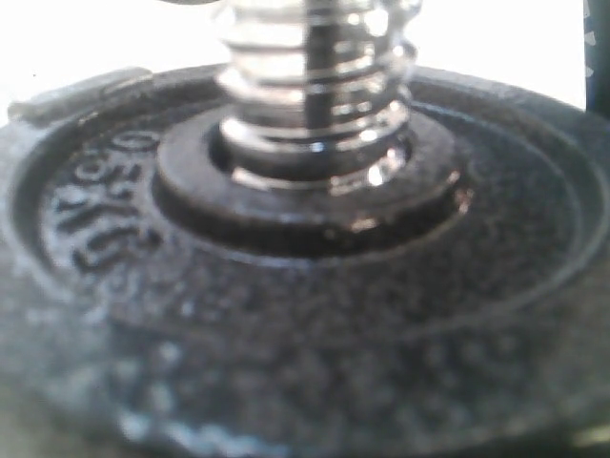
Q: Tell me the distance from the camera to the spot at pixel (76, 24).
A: Approx. 23.1 cm
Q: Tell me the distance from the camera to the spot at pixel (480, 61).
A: Approx. 28.8 cm
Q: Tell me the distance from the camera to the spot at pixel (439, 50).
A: Approx. 28.3 cm
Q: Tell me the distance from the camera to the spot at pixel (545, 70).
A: Approx. 30.0 cm
